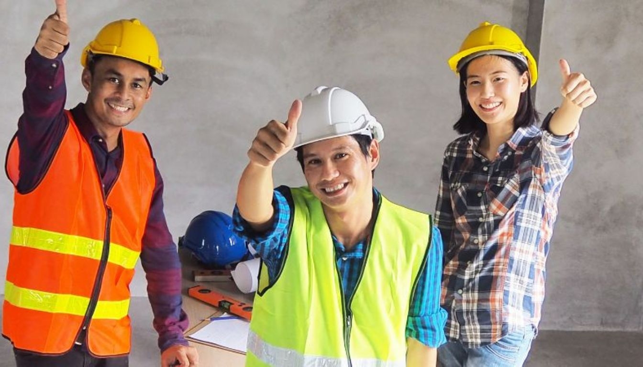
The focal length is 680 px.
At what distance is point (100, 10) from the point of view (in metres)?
4.45

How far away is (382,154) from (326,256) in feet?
10.7

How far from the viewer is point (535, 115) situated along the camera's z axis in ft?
7.32

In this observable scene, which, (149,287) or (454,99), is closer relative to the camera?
(149,287)

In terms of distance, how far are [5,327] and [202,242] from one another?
1.18 meters

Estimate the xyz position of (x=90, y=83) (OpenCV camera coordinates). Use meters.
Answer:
(-0.69, -0.30, 2.04)

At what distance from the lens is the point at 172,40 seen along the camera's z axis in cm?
450

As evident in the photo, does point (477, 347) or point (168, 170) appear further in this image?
point (168, 170)

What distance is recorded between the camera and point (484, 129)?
90.1 inches

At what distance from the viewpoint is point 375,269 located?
1652 millimetres

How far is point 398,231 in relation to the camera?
1.71 metres

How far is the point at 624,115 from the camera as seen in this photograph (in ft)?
14.8

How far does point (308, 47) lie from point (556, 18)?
64.8 inches

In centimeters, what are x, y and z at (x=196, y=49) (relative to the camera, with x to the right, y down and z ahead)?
(-84, -90, 454)

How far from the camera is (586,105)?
1.96m

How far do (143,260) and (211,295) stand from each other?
0.69m

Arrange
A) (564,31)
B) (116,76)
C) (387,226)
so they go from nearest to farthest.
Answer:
(387,226) < (116,76) < (564,31)

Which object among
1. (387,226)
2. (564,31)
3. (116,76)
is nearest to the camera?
(387,226)

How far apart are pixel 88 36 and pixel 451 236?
125 inches

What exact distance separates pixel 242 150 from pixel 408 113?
1.20 meters

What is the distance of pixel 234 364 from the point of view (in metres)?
2.32

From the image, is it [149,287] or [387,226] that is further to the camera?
[149,287]

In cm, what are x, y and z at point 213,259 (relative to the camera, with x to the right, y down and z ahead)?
(-49, 35, 308)
